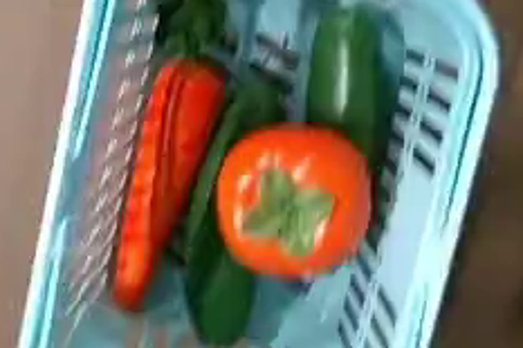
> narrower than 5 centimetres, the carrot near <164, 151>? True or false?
True.
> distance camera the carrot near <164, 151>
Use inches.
20.7
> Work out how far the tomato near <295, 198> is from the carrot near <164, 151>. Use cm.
9.3
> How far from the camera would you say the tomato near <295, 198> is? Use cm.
48.5
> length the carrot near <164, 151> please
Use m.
0.162
